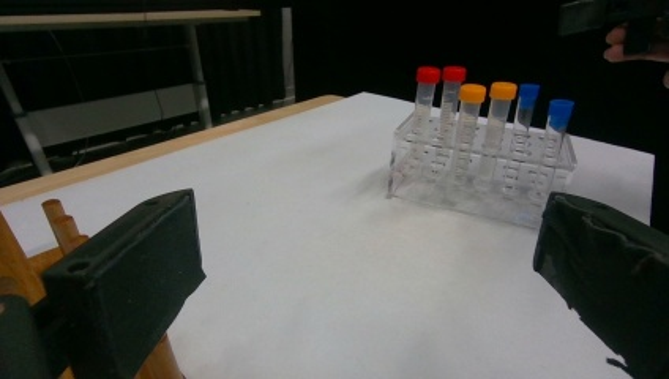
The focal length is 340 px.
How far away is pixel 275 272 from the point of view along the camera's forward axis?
0.266 m

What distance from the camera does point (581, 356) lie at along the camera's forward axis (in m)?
0.205

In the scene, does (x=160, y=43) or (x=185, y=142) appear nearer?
(x=185, y=142)

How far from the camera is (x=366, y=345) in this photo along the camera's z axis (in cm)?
21.1

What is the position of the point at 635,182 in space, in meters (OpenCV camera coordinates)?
(0.354, -0.009, 0.400)

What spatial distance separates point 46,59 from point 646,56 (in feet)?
6.729

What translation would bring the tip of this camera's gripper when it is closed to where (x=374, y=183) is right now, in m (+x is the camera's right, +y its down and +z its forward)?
(0.036, -0.015, 0.280)

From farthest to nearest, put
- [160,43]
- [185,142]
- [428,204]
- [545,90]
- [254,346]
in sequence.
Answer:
[160,43]
[545,90]
[185,142]
[428,204]
[254,346]

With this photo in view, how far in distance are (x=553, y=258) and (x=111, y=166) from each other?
527 mm

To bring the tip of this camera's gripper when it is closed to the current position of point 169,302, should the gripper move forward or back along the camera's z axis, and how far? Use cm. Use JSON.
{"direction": "back", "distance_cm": 4.0}

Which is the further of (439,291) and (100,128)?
(100,128)

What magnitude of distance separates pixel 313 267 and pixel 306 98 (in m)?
1.458

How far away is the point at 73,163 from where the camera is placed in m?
1.763

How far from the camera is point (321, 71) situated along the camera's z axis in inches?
58.66

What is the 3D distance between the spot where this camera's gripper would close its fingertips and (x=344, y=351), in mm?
130

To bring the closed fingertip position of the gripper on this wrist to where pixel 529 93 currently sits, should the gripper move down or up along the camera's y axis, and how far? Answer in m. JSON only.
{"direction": "up", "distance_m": 0.096}

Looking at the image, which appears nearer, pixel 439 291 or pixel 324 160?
pixel 439 291

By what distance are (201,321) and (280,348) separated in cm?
5.8

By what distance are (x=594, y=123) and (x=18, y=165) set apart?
2421 millimetres

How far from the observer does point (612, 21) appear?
0.286 m

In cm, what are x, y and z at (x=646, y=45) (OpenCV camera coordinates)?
(26.4, -12.3, 28.9)

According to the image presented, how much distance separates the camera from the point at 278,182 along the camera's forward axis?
0.393m

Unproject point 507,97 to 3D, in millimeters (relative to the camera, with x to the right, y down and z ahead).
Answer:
(151, -82, 299)

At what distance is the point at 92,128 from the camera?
1521 millimetres

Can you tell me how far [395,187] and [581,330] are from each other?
0.195 metres

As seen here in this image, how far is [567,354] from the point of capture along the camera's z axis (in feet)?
0.678

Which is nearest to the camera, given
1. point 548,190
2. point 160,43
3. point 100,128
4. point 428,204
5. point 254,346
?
point 254,346
